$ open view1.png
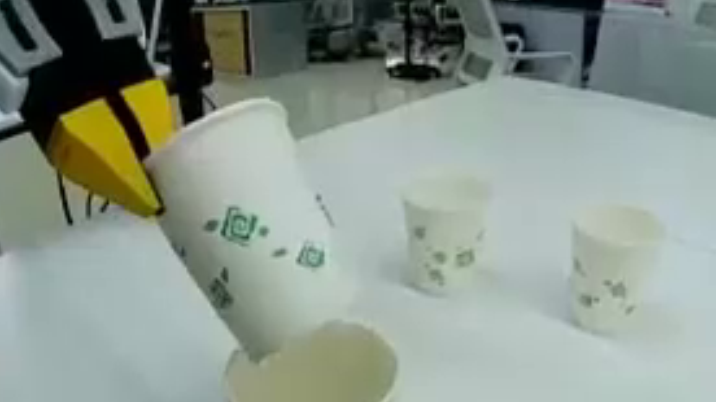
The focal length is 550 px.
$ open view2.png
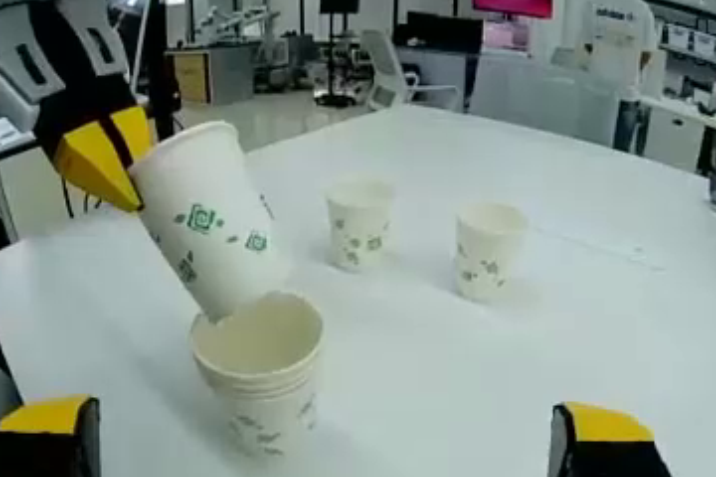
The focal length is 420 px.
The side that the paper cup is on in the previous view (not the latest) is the left.
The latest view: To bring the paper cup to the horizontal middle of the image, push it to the right.
